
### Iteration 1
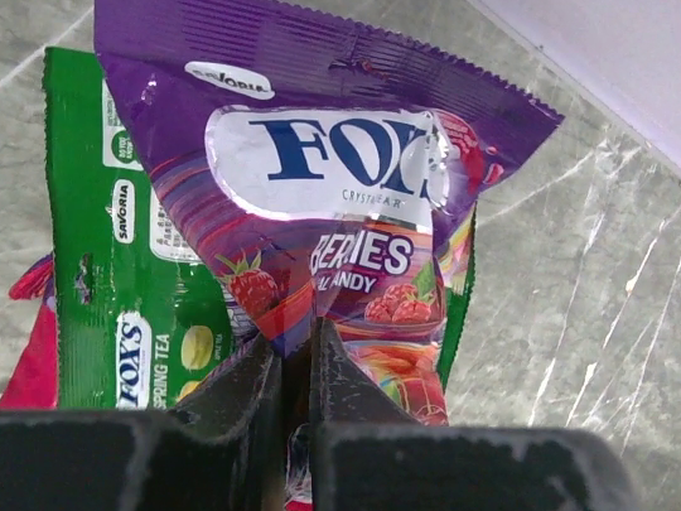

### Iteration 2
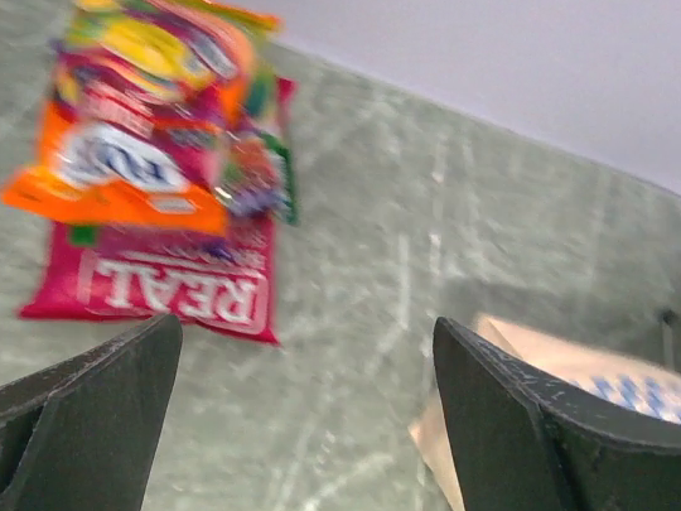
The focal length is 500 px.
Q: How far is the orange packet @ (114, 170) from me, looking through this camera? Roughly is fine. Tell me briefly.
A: 28 cm from the camera.
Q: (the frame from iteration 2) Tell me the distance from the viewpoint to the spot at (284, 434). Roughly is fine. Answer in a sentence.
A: I'd estimate 43 cm.
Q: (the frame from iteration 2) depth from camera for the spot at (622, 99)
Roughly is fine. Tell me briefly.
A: Approximately 56 cm.
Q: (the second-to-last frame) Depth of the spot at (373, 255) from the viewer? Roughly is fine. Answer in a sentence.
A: Its depth is about 14 cm.
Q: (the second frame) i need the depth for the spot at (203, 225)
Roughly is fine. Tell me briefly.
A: 30 cm, roughly.
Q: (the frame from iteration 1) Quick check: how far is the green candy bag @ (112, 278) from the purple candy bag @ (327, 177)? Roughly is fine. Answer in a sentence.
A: I'd say 7 cm.
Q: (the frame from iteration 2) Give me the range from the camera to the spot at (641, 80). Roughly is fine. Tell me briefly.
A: Close to 53 cm.
